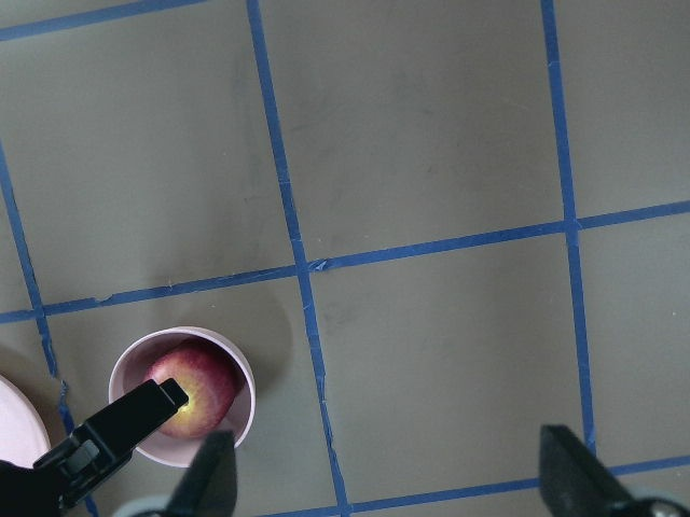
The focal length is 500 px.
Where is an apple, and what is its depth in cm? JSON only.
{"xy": [199, 365], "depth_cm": 39.7}
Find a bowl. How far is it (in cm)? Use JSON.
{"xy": [170, 451], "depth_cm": 41.6}
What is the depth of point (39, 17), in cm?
40.6
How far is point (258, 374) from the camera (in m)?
0.455
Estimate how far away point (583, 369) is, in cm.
44.7
